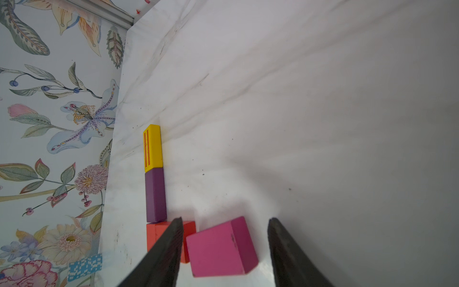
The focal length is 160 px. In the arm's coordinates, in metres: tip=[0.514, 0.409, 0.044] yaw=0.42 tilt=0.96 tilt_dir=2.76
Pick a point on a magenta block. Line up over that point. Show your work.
Magenta block: pixel (216, 248)
Going straight down, the gripper lands at: (246, 221)
Error right in the image ≈ -0.018 m
Error up in the image ≈ -0.019 m
Image right, in the arm's axes = (cos(yaw), sin(yaw)) = (cos(0.42), sin(0.42)) = (0.913, 0.408)
Image up, in the arm's axes = (-sin(yaw), cos(yaw)) = (-0.408, 0.913)
Move = error right * image right + error up * image up = -0.018 * (0.913, 0.408) + (-0.019) * (-0.408, 0.913) = (-0.009, -0.025) m
New position = tip + move = (0.514, 0.409) + (-0.009, -0.025) = (0.505, 0.384) m
Length of the move = sqrt((-0.009)^2 + (-0.025)^2) = 0.027 m
Already lined up (within 0.02 m)? 0.027 >= 0.02, so no
